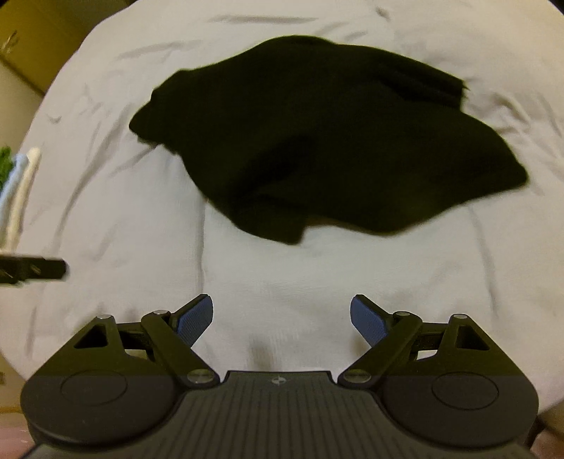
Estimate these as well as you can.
(1) Determine whether the crumpled black garment at (317,152) is positioned at a distance of less than 100mm from the camera.
Solution: No.
(2) Which is nearest the camera out of point (443,53) and point (148,93)?
Solution: Going with point (443,53).
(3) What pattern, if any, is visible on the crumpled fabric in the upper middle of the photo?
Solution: The fabric appears plain, with no visible printed pattern.
(4) Could you check if point (277,49) is closer to the camera than 600mm?
Solution: Yes.
(5) Compute the depth of point (372,216) in camera coordinates. No need to be exact.
Solution: Around 229mm.
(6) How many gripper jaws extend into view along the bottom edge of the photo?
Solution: Two jaws.
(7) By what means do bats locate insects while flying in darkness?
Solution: Many bats use echolocation, emitting high-pitched sounds and listening for the returning echoes.
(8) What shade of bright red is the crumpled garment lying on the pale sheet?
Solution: It is not red; it is black.
